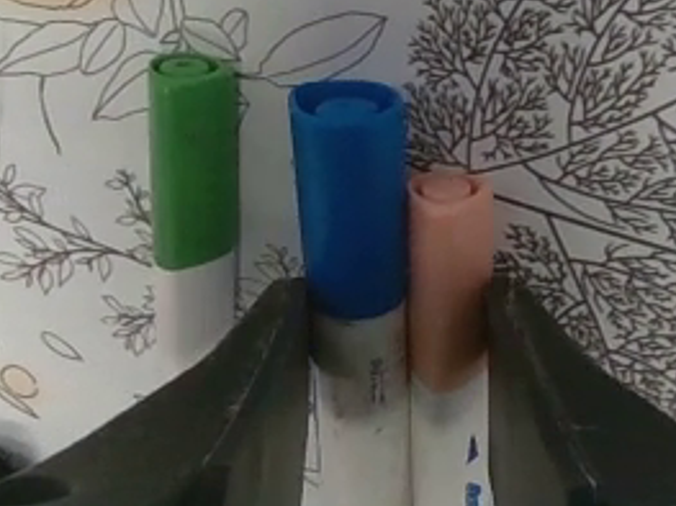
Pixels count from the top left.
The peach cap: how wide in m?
0.011 metres
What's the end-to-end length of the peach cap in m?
0.032 metres
